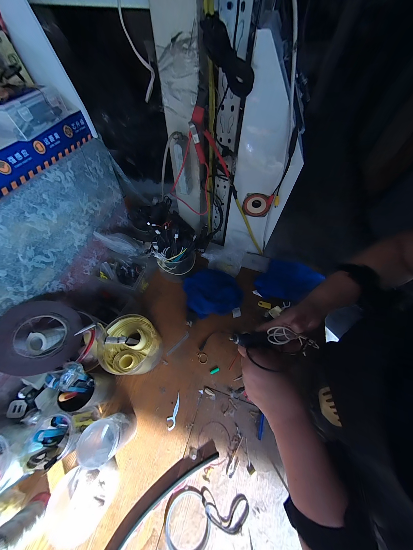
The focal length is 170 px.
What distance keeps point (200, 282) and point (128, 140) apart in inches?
51.89

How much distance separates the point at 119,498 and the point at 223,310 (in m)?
0.452

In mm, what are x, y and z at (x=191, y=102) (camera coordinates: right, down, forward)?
(-30, -346, 348)

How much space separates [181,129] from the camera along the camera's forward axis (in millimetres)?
393

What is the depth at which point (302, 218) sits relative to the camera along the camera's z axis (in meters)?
1.599

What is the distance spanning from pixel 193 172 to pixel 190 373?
21.10 inches

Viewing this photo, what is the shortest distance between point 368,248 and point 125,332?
188.3 cm

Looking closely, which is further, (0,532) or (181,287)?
(181,287)

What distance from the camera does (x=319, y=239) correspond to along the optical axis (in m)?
1.576

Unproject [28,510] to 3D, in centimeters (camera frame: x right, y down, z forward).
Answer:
(-32.0, 42.4, 31.3)

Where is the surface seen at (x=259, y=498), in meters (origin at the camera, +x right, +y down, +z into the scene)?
(0.108, 0.455, 0.353)

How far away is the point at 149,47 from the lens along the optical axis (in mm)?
307

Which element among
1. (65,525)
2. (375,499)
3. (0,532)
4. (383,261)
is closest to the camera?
(375,499)

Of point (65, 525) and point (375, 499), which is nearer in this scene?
point (375, 499)

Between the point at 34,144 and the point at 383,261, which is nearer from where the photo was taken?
the point at 34,144

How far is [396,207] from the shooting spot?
1350mm

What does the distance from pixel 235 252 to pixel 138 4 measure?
0.522m

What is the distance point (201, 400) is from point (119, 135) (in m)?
1.619

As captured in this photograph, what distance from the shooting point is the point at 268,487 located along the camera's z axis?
358mm

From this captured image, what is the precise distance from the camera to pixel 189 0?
0.253m

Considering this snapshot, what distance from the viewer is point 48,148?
341mm

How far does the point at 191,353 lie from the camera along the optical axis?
48.7 centimetres

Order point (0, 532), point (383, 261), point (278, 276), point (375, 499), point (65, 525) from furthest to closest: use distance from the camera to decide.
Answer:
point (383, 261) → point (278, 276) → point (65, 525) → point (0, 532) → point (375, 499)
